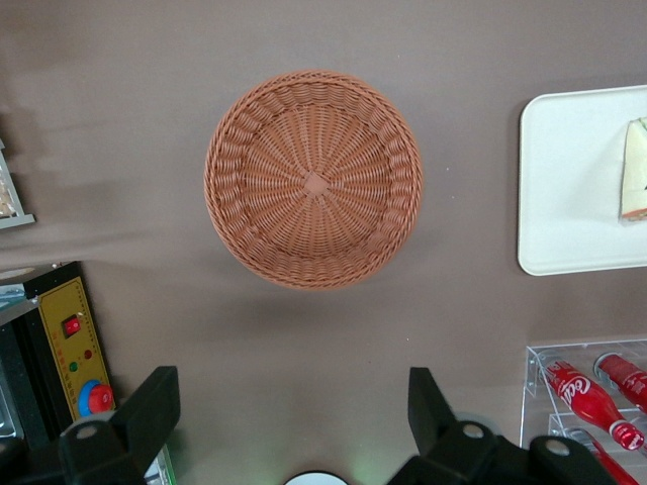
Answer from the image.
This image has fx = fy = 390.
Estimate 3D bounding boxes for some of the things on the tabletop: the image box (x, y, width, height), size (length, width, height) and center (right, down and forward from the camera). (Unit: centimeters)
round wicker basket: [204, 71, 218, 218], [28.3, 28.2, 5.7], [-1.4, -8.3, 55.4] cm

